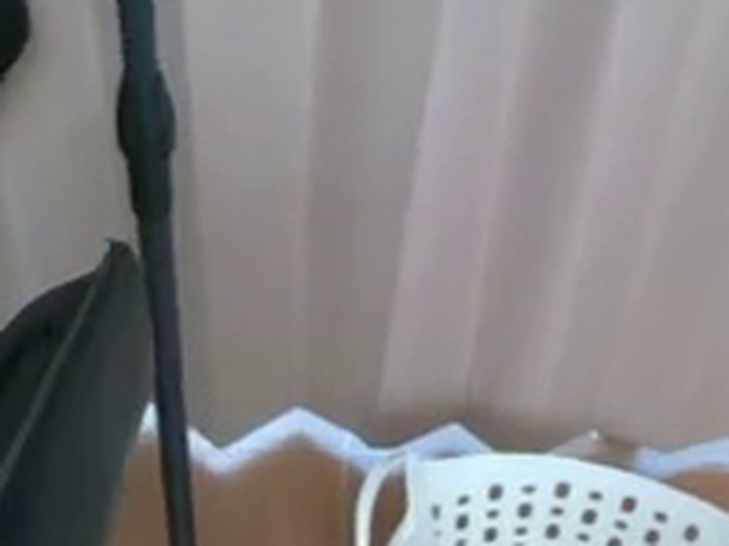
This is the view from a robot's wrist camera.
What's the distance from my viewpoint to pixel (661, 287)? No need to be exact. Reply in plain English. About 1.4 m from the camera.
Need depth of pixel (382, 302) from the camera. No need to be exact. Reply in plain English. It's about 1.5 m away.
Looking at this photo, what's the depth of pixel (653, 122)? No need to be exact. Reply in plain English. The camera is 1.3 m from pixel (653, 122).
